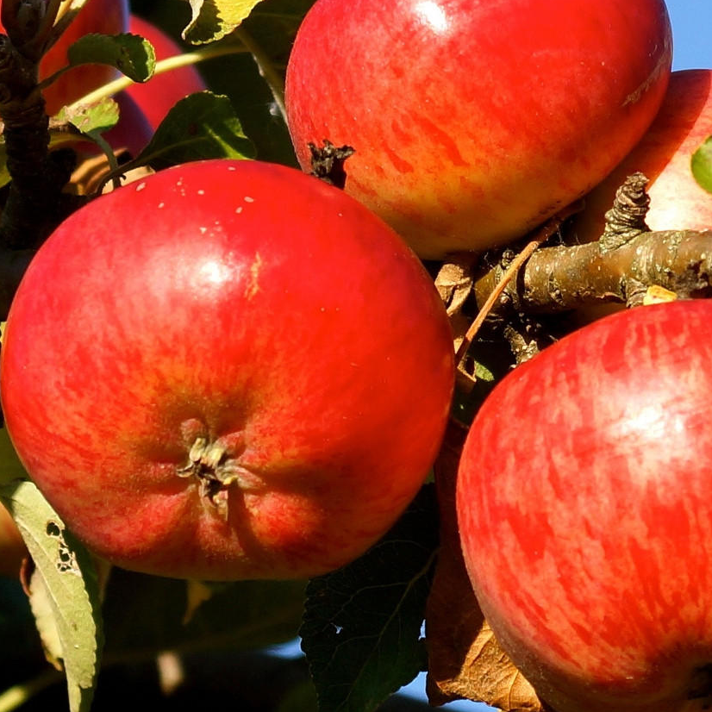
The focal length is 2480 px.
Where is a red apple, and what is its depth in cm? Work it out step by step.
Position in the image: (227, 374)
Edges: (3, 352), (449, 391)
Size in the image = sqrt((449 - 3)**2 + (391 - 352)**2) = 448 px
Actual size ~ 7.4 cm
Depth = focal length * actual size / size in the image = 2480 * 7.4 / 448 = 41.0 cm
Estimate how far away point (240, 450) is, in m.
0.41
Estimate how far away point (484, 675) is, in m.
0.46
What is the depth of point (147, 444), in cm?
41.2
